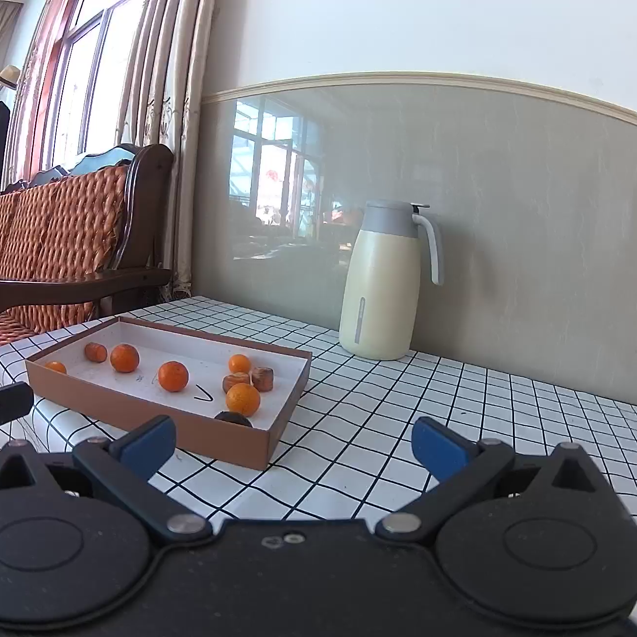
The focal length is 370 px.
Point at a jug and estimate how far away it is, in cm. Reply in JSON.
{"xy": [383, 273], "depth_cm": 59.2}
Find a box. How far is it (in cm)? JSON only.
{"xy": [95, 390], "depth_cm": 35.0}
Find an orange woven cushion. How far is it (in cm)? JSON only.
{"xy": [3, 324], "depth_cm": 103.7}
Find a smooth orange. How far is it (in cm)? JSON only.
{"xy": [125, 359], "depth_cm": 47.1}
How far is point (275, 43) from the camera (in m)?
0.744
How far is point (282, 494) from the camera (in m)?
0.301
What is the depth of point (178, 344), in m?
0.555
